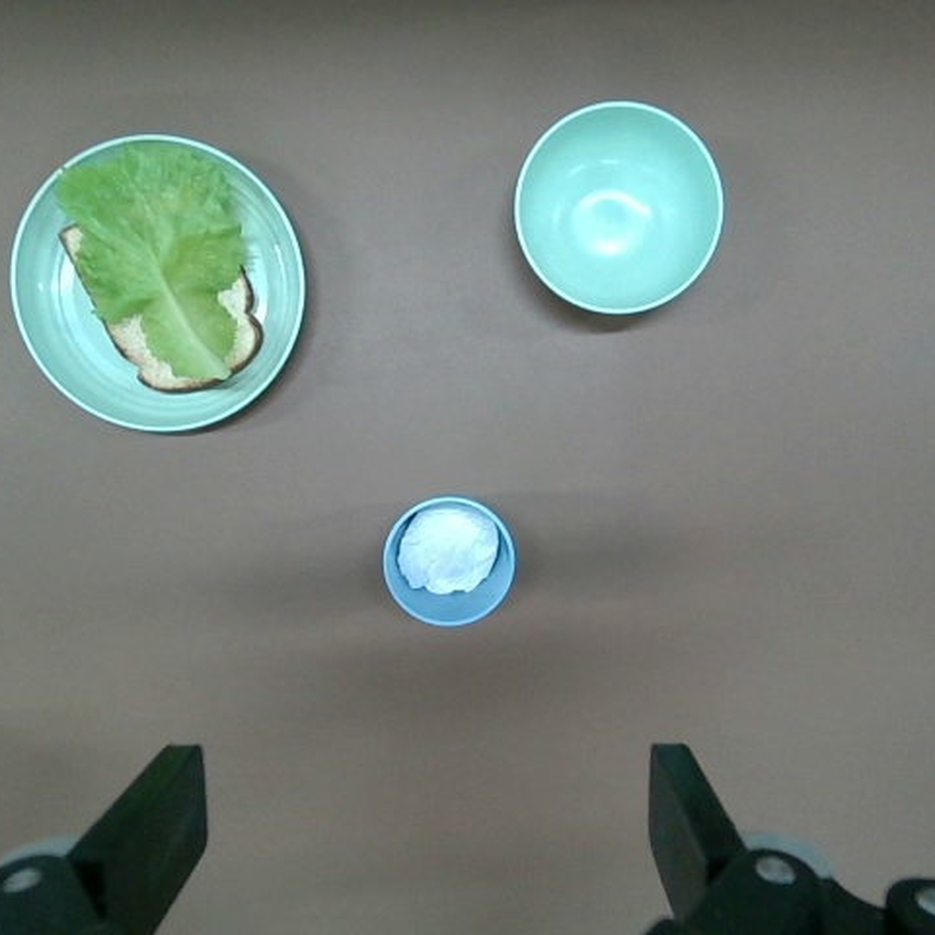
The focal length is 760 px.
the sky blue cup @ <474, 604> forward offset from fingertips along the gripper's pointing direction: 33 cm
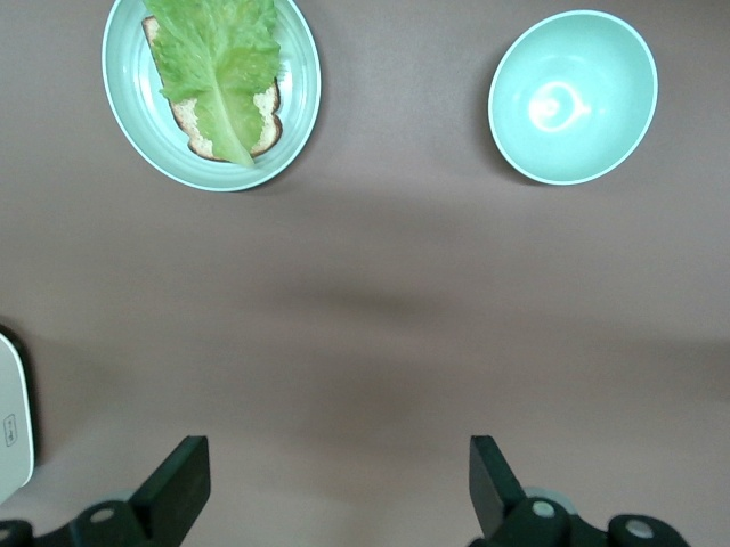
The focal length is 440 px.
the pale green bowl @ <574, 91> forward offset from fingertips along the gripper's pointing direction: 25 cm
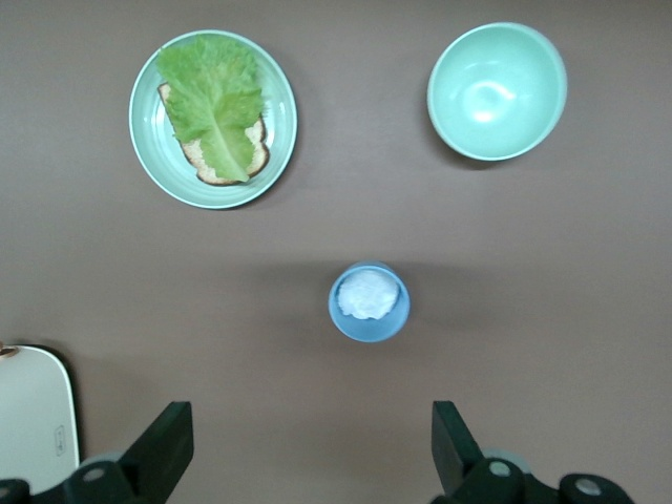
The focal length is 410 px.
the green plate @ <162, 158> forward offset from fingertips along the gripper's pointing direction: 34 cm
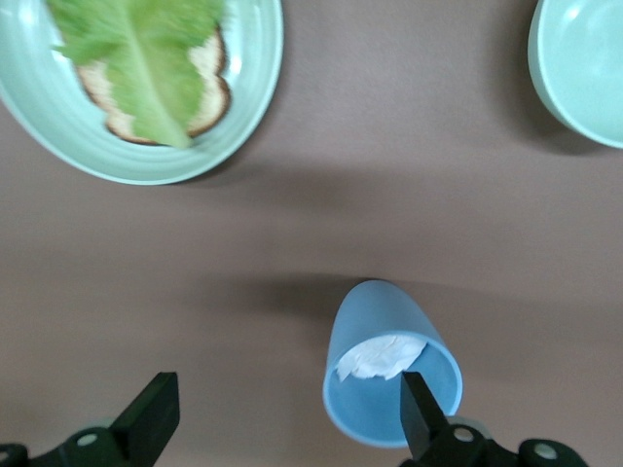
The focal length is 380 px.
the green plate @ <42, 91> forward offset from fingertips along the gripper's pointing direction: 11 cm
